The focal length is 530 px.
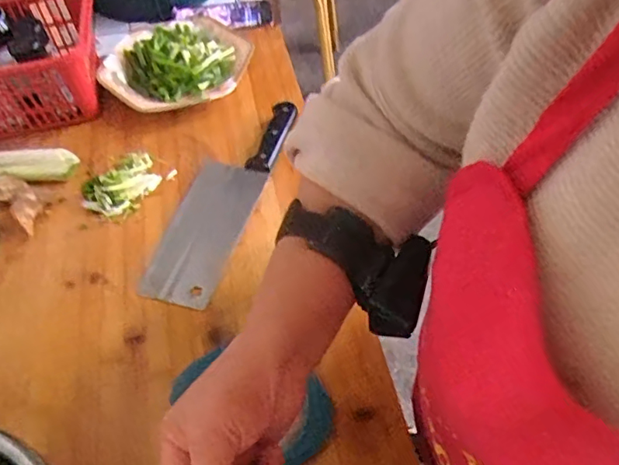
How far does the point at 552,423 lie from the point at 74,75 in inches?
25.34

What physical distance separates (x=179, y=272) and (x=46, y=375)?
0.506 ft

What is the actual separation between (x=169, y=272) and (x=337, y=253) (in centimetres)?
26.5

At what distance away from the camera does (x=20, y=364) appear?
511 mm

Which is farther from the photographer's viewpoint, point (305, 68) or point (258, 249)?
point (305, 68)

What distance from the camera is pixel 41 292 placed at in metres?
0.558

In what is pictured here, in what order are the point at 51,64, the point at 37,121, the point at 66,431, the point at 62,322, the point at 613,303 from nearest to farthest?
the point at 613,303 → the point at 66,431 → the point at 62,322 → the point at 51,64 → the point at 37,121

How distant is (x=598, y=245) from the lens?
209mm

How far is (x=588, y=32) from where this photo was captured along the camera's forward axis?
0.208 meters

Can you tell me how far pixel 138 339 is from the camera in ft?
1.699

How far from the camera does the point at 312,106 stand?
0.385m

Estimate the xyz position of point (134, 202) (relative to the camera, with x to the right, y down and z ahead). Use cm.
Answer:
(-20.2, -3.5, 62.1)

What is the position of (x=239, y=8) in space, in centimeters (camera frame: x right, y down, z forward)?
(-11.9, -37.9, 90.9)

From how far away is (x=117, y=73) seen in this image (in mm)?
739

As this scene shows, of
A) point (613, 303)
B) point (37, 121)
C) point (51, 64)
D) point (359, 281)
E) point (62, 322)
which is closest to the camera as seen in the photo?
point (613, 303)

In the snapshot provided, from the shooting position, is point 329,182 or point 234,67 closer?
point 329,182

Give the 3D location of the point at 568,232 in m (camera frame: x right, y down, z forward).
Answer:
(0.106, 0.000, 0.218)

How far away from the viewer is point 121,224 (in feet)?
1.993

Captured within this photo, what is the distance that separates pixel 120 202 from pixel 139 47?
10.74 inches

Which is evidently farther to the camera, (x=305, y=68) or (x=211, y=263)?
(x=305, y=68)

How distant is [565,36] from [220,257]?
41.6 centimetres

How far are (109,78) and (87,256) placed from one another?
288 mm

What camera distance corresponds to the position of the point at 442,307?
34.7 cm
